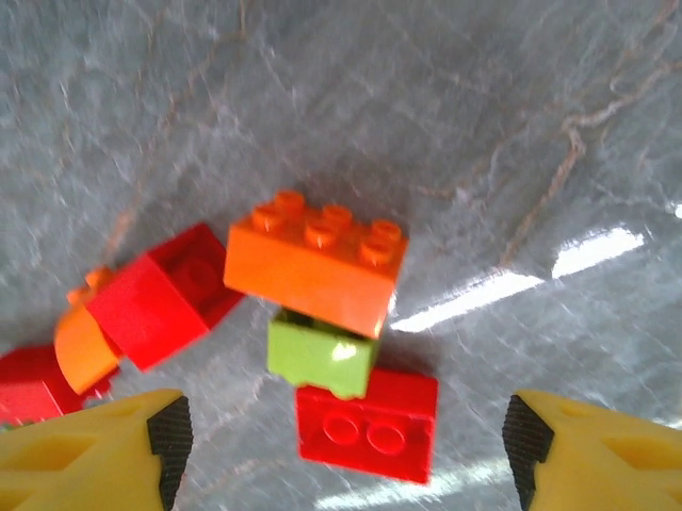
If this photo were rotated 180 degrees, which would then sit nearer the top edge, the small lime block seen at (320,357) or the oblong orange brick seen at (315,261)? the small lime block
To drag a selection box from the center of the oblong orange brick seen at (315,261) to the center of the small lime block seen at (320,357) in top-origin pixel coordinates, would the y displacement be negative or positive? positive
